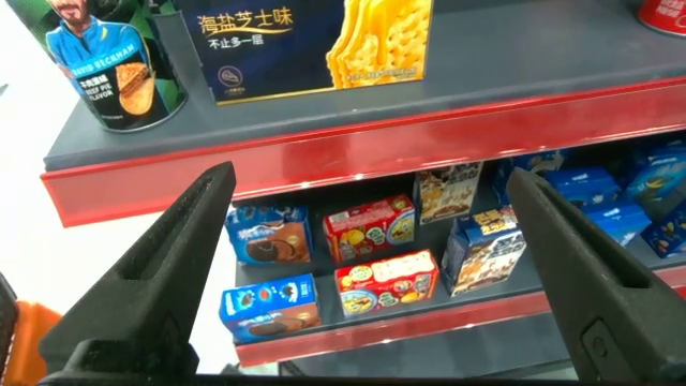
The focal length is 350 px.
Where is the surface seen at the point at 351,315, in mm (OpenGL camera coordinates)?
(14, -185, -545)

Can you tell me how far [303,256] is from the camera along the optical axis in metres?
0.62

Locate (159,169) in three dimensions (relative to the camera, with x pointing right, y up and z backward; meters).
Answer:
(-0.124, 0.019, -0.237)

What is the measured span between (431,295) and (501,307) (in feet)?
0.40

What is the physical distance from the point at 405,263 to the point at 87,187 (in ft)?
1.32

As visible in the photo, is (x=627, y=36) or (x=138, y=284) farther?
(x=627, y=36)

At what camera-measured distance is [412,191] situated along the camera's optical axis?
0.64 meters

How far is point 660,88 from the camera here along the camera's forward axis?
261 mm

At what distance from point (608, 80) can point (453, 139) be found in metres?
0.13

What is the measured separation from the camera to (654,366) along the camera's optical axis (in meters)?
0.06

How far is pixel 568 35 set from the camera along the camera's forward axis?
0.987 ft

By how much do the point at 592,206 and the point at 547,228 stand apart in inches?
20.92

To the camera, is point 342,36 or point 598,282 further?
point 342,36

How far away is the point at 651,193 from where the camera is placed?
63.9 centimetres

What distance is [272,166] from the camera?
0.803 ft

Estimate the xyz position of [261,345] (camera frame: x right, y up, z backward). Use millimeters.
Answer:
(-123, -226, -531)

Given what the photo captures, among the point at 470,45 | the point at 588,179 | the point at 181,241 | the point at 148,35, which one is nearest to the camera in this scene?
the point at 181,241

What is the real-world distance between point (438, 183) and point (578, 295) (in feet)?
1.72

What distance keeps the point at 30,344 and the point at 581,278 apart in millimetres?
409

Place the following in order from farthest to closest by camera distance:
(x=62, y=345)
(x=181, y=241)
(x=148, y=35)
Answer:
(x=148, y=35)
(x=181, y=241)
(x=62, y=345)

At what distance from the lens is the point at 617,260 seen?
8.3 cm

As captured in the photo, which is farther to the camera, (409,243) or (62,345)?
(409,243)

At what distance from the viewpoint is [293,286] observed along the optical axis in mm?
500
